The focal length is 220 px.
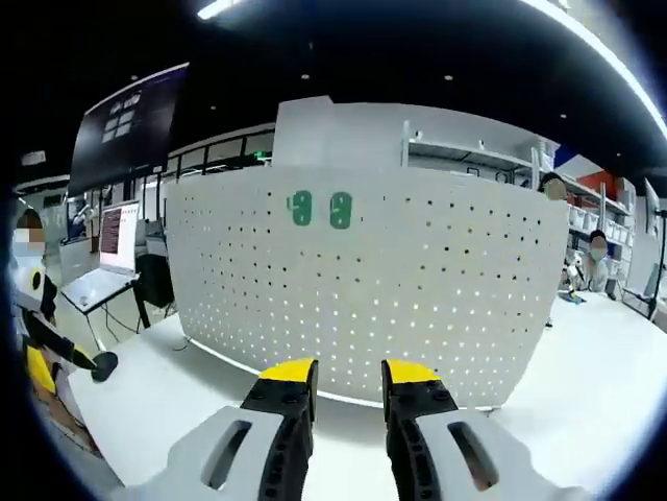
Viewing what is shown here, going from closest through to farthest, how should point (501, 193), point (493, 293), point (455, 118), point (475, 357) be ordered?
point (501, 193)
point (493, 293)
point (475, 357)
point (455, 118)

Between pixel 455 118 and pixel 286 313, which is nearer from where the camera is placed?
pixel 286 313

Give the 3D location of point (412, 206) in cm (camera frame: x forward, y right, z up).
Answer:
(23.8, 7.4, 5.7)

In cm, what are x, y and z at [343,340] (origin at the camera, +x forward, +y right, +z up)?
(29.7, -0.5, -12.0)

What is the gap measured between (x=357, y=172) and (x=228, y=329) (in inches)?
13.83

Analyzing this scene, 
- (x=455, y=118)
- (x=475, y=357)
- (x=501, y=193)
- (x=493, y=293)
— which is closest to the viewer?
(x=501, y=193)

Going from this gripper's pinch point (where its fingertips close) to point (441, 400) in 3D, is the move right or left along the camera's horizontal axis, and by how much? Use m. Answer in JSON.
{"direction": "right", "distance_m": 0.023}

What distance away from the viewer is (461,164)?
229.8 centimetres

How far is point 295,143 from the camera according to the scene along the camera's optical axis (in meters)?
2.524

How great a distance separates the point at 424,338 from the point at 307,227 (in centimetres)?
21.3

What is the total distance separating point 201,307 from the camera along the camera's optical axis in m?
0.368

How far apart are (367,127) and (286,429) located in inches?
115.40

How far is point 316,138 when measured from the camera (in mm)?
2491

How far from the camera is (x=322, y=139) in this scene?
249.0 cm

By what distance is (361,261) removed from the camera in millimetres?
267

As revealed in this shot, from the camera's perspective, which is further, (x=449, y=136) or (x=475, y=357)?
(x=449, y=136)

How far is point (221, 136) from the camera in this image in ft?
11.043

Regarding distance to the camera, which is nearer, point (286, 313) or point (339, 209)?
point (339, 209)

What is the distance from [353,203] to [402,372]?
203mm

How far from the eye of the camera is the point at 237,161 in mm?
3431

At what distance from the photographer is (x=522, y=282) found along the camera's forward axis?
0.219 m

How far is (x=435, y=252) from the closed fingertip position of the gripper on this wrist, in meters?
0.159

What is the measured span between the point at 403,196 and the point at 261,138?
3.948 metres

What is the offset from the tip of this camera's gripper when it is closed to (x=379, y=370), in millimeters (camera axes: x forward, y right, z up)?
(167, 38, -113)

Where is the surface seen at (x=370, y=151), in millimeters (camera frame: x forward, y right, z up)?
(2500, 295, 1290)

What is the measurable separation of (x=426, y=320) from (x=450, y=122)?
2922mm

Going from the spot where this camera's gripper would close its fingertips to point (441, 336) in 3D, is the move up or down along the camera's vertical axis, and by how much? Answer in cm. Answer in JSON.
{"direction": "down", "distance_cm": 5.2}
